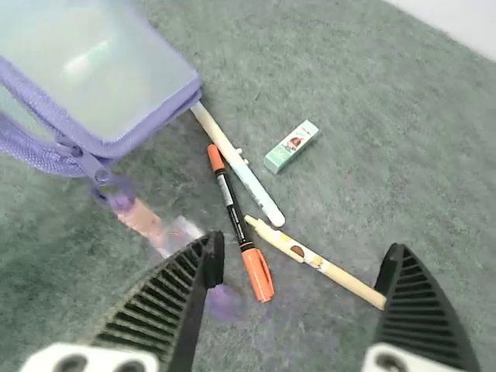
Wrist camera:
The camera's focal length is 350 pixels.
Operator: how wide would u say the small green eraser is
Tell me briefly.
Robot: Probably around 2.0 cm.
Operator: Looking at this photo, is the small green eraser or the orange-and-black marker farther from where the picture was taken? Tell me briefly.
Robot: The small green eraser is further.
Operator: How far into the scene is the white pen located at <243, 172>, counting from the camera? Tell me briefly.
Robot: The camera is 31.1 cm from the white pen located at <243, 172>.
